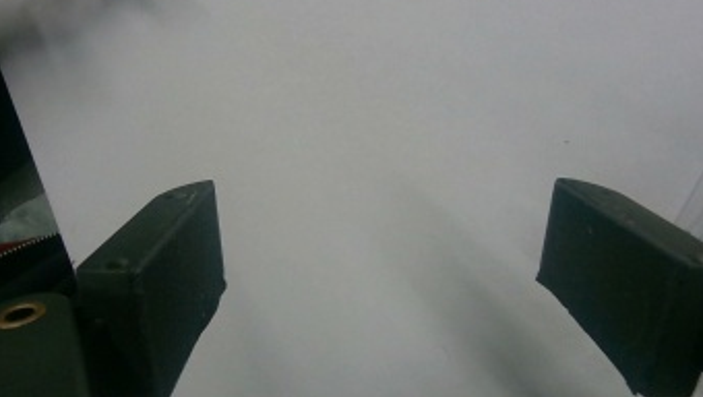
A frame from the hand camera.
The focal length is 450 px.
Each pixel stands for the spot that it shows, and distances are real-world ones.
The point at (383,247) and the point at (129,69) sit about 217 millimeters from each other.
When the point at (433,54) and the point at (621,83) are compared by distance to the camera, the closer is the point at (621,83).
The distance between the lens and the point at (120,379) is 71 millimeters.
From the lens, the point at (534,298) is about 139 millimeters away.
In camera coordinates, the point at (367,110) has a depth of 202 millimeters.
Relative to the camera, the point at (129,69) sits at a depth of 285 millimeters.
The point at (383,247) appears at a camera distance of 165 millimeters.
